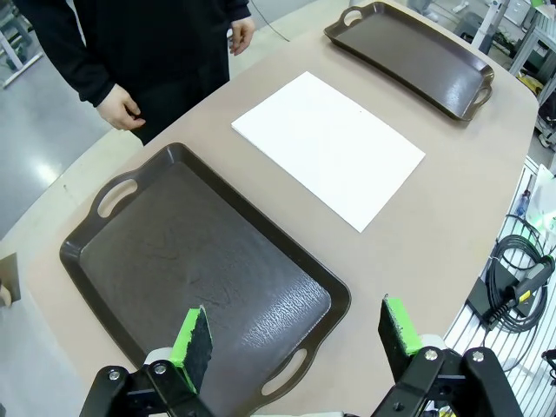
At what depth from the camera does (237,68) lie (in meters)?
1.785

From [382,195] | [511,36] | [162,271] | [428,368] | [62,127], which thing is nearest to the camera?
[428,368]

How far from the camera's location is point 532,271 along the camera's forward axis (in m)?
0.569

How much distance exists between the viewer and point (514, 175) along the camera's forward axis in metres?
0.539

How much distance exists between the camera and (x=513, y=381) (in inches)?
20.34

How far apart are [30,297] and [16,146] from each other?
110.2cm

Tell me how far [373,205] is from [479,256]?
21.3 cm

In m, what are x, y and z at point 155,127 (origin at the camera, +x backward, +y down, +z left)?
(-0.679, -0.229, 0.305)

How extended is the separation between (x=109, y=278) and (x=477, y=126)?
2.550 ft

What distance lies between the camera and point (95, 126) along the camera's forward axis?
5.292 feet

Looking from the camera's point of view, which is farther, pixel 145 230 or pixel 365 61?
pixel 365 61

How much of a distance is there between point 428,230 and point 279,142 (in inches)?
11.70

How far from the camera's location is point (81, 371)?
14.84 inches

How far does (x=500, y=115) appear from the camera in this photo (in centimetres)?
59.9

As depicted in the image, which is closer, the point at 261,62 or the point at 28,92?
the point at 261,62

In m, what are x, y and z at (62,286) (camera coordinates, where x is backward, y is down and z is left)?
(-0.424, 0.104, 0.366)

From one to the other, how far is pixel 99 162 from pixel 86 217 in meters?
1.328

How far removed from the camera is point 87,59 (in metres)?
0.459

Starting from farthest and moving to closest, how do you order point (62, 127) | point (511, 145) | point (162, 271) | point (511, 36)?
point (511, 36)
point (62, 127)
point (511, 145)
point (162, 271)

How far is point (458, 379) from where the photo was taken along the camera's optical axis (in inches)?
3.31

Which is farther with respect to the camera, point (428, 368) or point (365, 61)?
point (365, 61)

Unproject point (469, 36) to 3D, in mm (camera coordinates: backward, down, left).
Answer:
(-1643, -1318, -1309)

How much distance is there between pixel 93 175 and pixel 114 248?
133.5 centimetres
